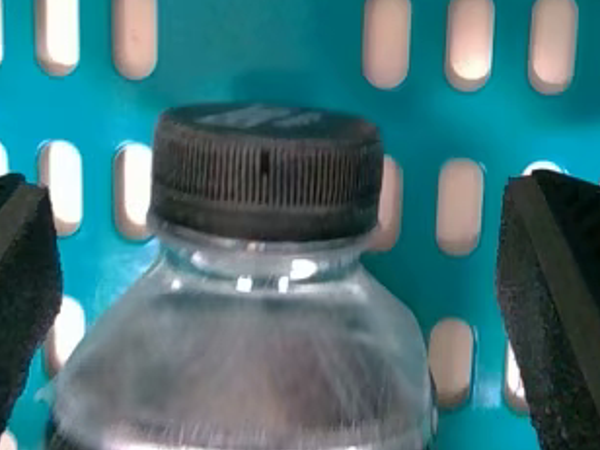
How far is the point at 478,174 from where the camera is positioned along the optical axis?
0.556 ft

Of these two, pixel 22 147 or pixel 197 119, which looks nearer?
pixel 197 119

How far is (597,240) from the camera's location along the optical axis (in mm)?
103

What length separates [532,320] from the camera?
10.3 cm

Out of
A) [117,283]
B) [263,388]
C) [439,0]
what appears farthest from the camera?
[117,283]

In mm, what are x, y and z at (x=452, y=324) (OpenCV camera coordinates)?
(36, 23, 180)

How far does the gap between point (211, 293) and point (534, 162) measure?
0.270 ft

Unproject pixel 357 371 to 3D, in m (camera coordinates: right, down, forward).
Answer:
(0.009, 0.022, 0.123)

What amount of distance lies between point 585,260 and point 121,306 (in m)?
0.077

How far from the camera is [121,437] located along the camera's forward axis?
0.117 metres

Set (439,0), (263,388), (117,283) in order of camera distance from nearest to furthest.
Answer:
(263,388), (439,0), (117,283)

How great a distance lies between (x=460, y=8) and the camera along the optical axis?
16.0 centimetres

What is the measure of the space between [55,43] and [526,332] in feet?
0.397

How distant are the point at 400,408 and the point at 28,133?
0.107m

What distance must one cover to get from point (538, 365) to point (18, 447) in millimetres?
146

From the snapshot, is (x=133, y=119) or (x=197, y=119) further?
(x=133, y=119)

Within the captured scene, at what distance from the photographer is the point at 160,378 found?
120 millimetres

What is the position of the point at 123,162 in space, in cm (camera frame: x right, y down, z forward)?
(-4.1, -1.5, 17.7)

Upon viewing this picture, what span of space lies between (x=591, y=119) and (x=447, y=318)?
0.184 feet

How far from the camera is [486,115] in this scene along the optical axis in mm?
166

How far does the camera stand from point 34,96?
0.174 m

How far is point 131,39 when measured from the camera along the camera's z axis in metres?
0.168
